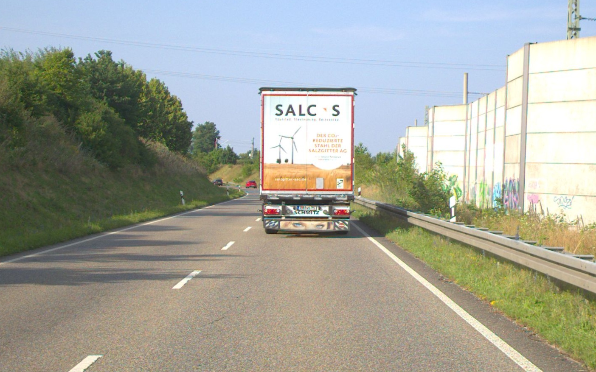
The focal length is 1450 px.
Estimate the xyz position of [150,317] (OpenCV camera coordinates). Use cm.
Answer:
(-170, 150, 1675)

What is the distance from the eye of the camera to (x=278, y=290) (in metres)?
21.1

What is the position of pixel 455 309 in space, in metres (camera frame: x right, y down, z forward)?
(1.96, 1.53, 18.03)

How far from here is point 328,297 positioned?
19.8m

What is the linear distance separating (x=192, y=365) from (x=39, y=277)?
11525mm

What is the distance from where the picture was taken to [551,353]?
1341 centimetres

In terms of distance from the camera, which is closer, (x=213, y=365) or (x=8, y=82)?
(x=213, y=365)

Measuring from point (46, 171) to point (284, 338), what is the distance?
157ft

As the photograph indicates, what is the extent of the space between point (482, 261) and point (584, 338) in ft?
38.8

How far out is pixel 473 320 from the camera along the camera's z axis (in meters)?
16.7

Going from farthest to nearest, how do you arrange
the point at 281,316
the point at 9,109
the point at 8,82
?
the point at 8,82, the point at 9,109, the point at 281,316

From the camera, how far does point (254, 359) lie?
1289cm

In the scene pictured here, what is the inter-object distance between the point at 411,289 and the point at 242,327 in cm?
617

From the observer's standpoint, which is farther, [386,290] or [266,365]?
[386,290]

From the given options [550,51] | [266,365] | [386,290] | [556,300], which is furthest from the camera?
[550,51]

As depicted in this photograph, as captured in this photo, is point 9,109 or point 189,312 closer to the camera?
point 189,312

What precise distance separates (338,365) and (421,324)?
3.87 meters

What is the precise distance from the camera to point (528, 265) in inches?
782

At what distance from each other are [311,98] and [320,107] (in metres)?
0.33

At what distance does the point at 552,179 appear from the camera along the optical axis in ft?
159

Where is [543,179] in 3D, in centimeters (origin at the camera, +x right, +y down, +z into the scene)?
(829, -21, 4906)

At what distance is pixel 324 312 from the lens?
686 inches

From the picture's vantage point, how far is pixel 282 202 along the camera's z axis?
38416mm
